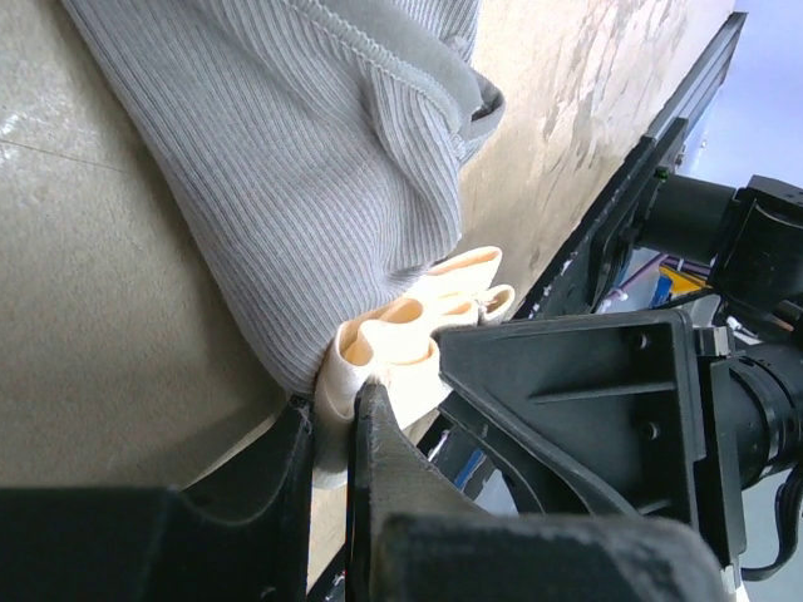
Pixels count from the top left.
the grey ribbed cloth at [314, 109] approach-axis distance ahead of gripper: 0.020 m
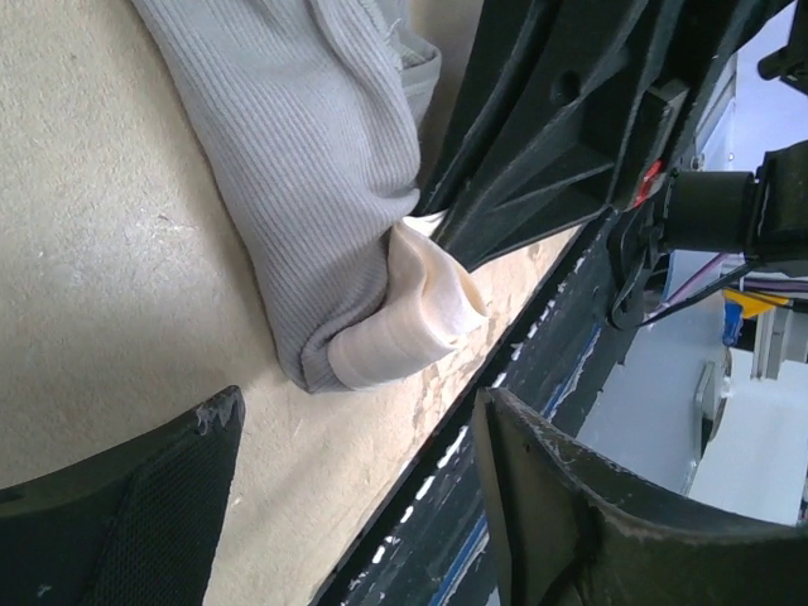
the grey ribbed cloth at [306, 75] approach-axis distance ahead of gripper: 0.062 m
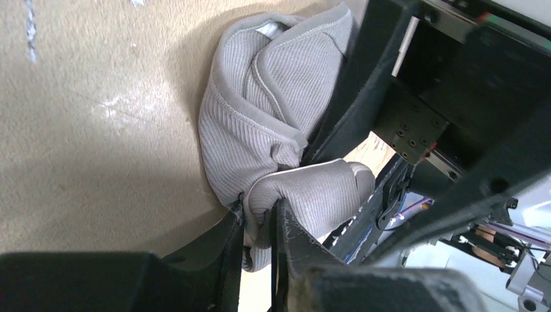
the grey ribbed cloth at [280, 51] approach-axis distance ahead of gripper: 0.046 m
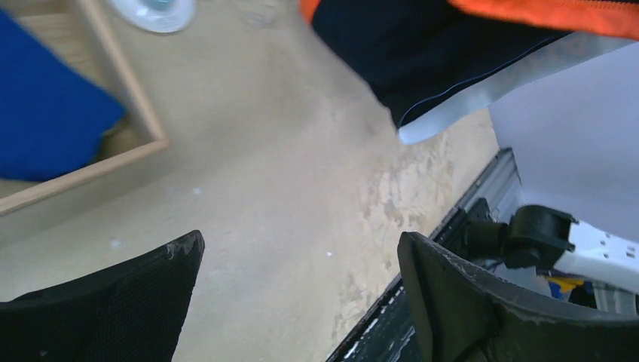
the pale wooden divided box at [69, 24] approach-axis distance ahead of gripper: 0.150 m
